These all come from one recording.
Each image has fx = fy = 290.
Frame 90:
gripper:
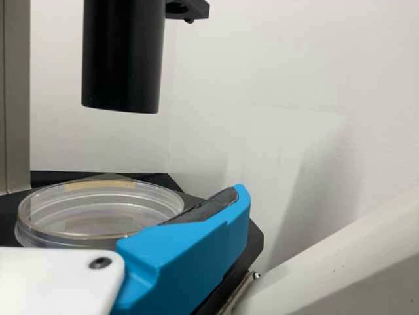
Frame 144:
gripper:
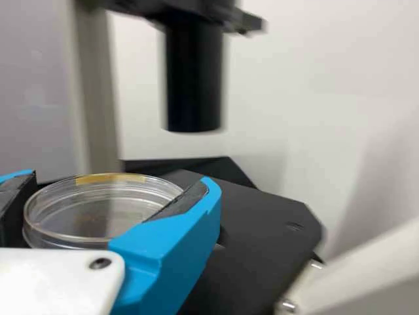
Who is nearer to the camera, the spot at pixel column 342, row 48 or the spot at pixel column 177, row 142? the spot at pixel column 342, row 48
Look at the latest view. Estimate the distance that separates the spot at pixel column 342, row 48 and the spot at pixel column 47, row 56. about 43.6 cm
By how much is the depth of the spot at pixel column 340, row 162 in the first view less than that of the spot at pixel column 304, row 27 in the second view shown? 16.2 cm
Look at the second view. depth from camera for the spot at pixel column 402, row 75 about 41.8 cm
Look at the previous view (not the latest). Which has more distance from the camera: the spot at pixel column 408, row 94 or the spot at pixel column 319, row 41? the spot at pixel column 319, row 41
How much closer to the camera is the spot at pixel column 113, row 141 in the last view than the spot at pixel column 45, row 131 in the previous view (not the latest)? 47.3 cm
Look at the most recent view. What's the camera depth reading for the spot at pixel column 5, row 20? about 30.3 cm
